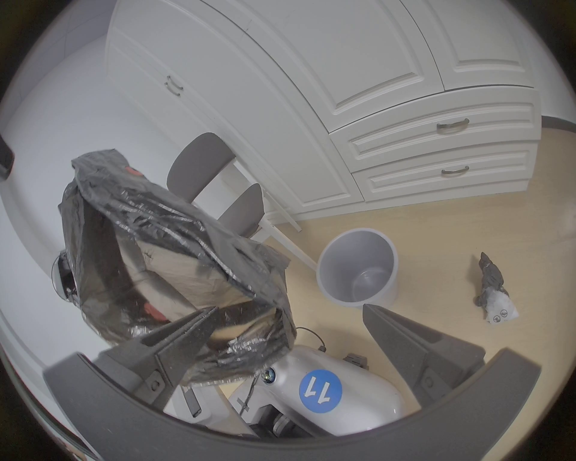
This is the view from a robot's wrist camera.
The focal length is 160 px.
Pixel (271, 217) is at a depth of 46.3 in.
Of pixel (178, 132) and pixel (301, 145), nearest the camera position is pixel (301, 145).
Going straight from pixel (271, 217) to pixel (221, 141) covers 26.0 in.
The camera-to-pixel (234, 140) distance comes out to 25.7 in.
